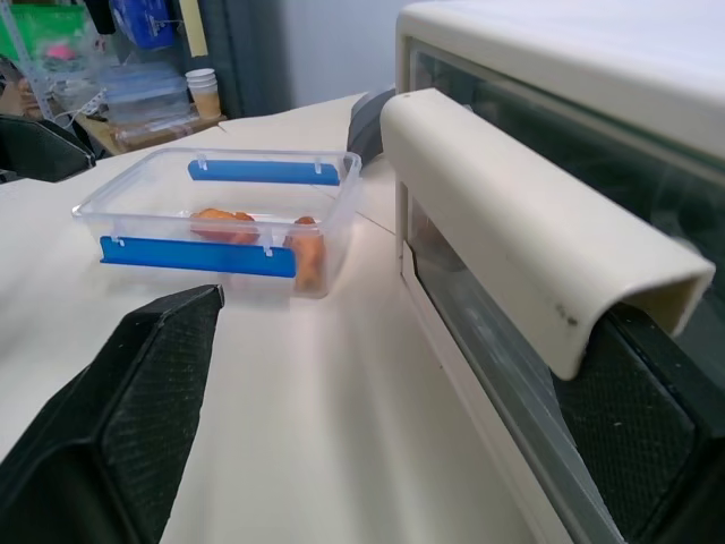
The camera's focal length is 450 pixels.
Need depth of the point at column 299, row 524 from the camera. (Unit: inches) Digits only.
8.1
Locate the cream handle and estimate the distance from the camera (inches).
column 532, row 227, 3.5 inches
